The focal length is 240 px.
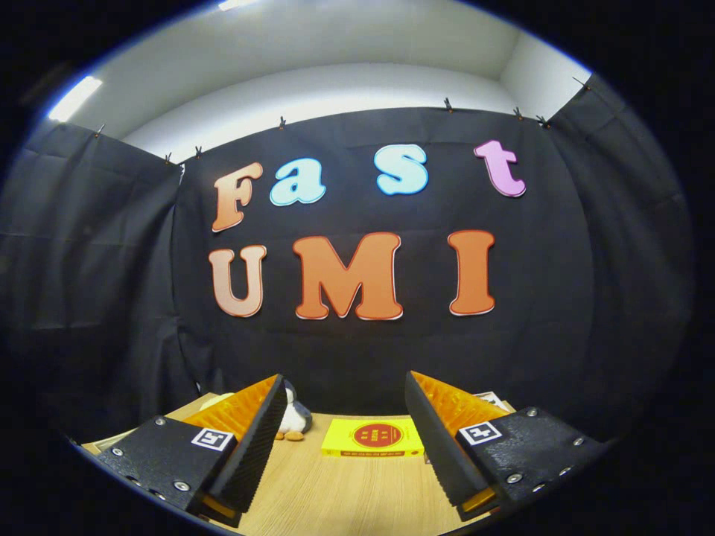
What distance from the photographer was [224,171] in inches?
40.42

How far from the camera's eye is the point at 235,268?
36.47 inches

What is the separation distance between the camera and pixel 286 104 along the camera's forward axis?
1.099 metres

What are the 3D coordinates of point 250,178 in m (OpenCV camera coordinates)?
(-0.482, -0.480, 0.978)

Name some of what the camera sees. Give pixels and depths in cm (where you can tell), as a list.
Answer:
- white printed card [491, 399]
- white wall [319, 93]
- yellow box [372, 438]: 47.7 cm
- small soft toy [293, 422]: 51.8 cm
- black cloth wall [334, 356]: 78.7 cm
- desk [334, 494]

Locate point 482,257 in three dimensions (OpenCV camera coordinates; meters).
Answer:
(0.418, -0.045, 0.745)

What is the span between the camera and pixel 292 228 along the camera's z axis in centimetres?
88.5

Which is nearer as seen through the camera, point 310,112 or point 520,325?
point 520,325

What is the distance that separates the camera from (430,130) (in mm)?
846

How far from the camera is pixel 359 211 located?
0.842m

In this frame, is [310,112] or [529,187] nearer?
[529,187]

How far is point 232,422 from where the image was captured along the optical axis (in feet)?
0.263

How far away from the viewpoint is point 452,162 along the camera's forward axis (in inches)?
31.83

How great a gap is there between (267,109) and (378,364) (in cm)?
165.6

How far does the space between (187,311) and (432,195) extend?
1.229 metres

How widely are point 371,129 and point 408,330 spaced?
0.931 m

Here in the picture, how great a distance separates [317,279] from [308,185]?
0.426 metres

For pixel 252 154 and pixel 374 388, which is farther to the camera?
pixel 252 154
